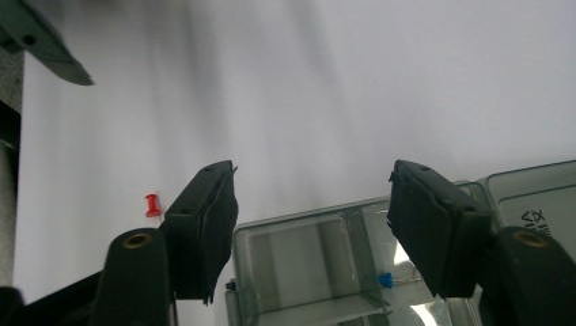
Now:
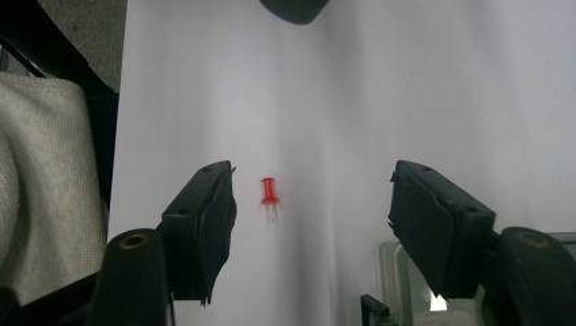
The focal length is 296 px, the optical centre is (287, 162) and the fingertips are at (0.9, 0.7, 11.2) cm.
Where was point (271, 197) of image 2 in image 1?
[153, 210]
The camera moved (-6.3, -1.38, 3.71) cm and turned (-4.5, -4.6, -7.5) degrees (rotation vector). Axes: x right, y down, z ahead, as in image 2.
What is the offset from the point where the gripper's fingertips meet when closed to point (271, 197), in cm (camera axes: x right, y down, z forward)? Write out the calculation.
Same point in image 1: (153, 210)
Lens distortion: small
With the camera's turn undone = (153, 210) rotated by (4.5, 4.6, 7.5) degrees = (178, 170)
Shift in x = 178 − 271 = -93 px
Pixels from centre = 178 − 287 = -109 px
Depth = (focal length × move right − pixels from centre × move ahead) / shift = (296 × (-6.3) − (-109) × 3.71) / (-93) = (-1864.8 − (-404.39)) / (-93) = -1460.41 / (-93) = 15.7 cm
Right of the camera = (x − centre x) × depth / focal length = (271 − 287) × 15.7 / 296 = -0.8 cm
Down from the camera = (y − centre y) × depth / focal length = (197 − 162) × 15.7 / 296 = 1.9 cm
Offset = (right, down, depth) − fingertips = (-0.8, 1.9, 15.7) − (0.9, 0.7, 11.2) = (-1.7, 1.2, 4.5) cm
Would the fingertips close on that exact spot? no
